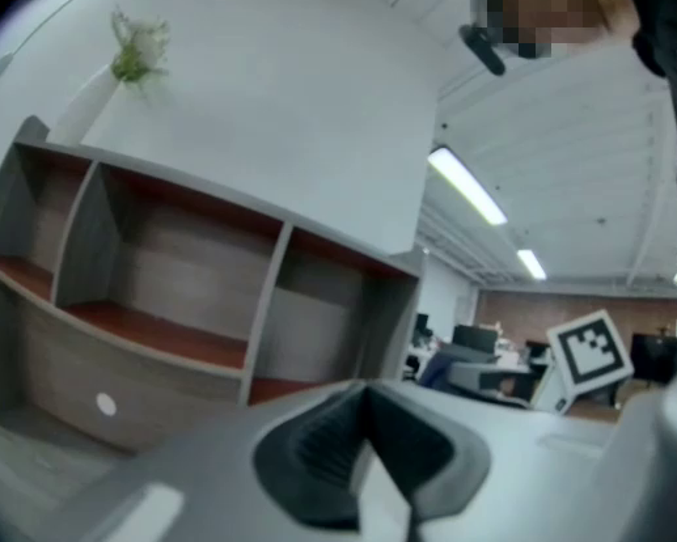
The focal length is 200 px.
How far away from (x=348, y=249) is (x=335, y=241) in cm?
3.0

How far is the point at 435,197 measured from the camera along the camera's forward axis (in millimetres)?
2338

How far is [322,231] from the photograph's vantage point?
0.275 metres

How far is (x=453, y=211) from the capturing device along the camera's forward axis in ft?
8.098

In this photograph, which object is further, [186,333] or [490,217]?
[490,217]

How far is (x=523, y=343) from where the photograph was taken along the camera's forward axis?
302.6cm

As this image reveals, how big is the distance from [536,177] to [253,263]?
8.143ft

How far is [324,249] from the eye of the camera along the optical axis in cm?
33.9

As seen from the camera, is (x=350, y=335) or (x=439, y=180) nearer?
(x=350, y=335)

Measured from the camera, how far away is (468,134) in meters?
1.321

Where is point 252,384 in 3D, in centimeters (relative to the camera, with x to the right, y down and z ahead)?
(-15.6, 19.5, 30.7)

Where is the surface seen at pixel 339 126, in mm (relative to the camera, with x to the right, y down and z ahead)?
(-5, -363, 439)

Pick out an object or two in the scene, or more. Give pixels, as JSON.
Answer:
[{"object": "potted plant", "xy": [136, 47]}]

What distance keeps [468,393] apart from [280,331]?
331 mm

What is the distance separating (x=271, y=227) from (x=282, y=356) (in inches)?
9.91

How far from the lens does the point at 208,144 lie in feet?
1.067

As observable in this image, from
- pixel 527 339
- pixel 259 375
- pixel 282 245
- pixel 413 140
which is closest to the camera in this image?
pixel 282 245

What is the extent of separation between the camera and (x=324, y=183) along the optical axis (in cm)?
42.0
